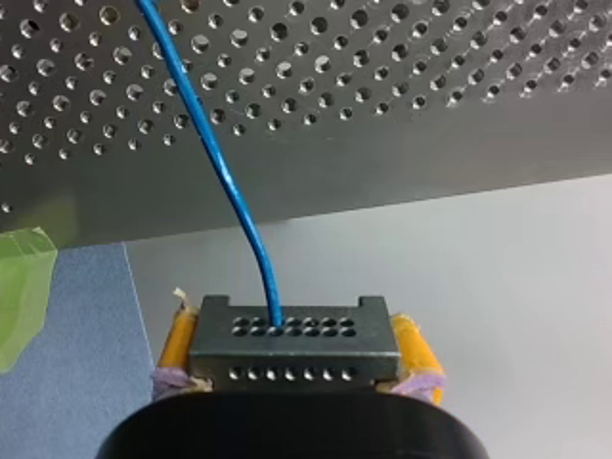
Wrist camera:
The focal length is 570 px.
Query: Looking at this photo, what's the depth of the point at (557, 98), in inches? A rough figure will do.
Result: 13in.
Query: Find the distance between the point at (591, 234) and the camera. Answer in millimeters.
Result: 449mm.
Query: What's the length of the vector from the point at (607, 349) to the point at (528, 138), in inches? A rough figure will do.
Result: 14in.
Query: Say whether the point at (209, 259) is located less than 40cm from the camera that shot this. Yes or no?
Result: No.
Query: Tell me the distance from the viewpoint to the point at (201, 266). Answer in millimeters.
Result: 523mm.
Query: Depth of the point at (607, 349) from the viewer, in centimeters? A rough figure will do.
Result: 60cm.
